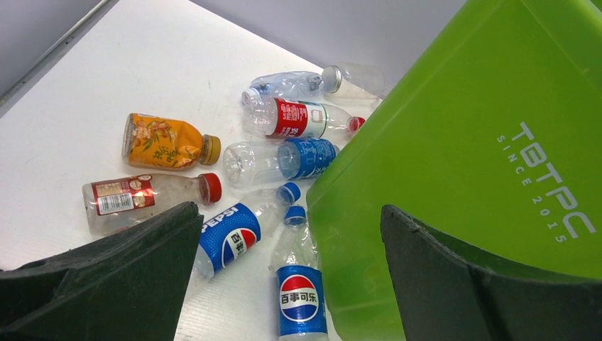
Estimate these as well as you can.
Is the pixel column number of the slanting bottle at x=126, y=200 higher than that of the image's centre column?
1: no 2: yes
1
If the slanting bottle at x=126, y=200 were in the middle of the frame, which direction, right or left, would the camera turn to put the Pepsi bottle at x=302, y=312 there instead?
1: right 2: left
1
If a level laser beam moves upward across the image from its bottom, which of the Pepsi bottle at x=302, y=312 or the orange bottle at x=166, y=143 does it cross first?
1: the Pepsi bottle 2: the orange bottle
1
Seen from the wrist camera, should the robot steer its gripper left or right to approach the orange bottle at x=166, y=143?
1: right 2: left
2
